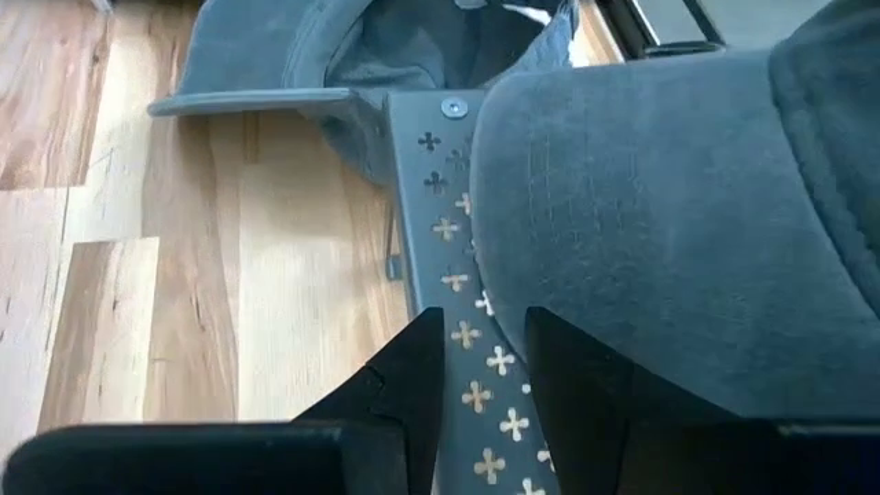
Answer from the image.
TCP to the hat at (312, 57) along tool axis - 0.24 meters
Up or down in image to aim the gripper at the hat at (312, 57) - up
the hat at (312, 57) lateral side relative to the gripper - left
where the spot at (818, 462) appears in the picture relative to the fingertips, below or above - below
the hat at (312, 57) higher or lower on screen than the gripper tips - higher
